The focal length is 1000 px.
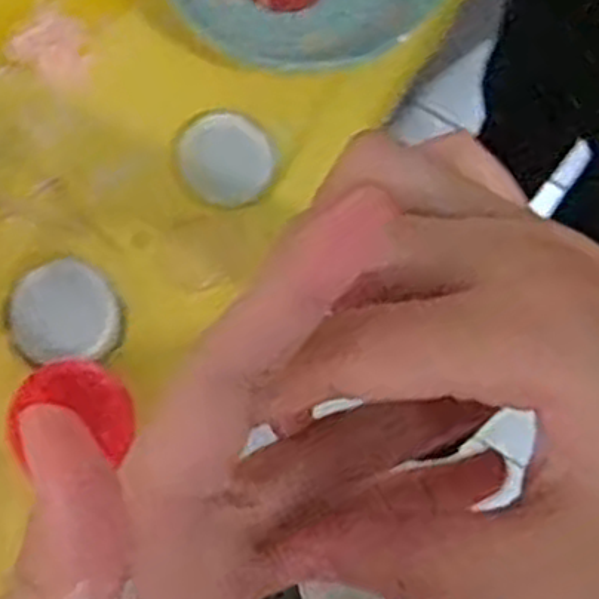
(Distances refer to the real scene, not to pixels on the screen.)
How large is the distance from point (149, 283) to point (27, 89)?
169 mm

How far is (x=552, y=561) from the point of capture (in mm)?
209

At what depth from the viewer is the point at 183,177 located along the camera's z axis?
703 millimetres

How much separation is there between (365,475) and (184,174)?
497 mm

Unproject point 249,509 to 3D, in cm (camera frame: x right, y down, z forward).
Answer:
(-1.1, 4.4, 21.7)

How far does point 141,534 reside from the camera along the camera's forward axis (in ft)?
0.618

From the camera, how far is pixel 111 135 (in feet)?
2.294

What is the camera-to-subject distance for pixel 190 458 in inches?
7.54

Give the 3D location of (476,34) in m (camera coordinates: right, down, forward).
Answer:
(0.185, -0.279, 1.059)

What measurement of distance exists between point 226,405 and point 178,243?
514mm

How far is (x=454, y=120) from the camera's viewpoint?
115.8 cm

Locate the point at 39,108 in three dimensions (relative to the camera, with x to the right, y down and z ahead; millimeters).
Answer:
(-186, -136, 688)

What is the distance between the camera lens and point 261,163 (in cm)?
71.4

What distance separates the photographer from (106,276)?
2.173ft

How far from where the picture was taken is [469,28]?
41.62 inches
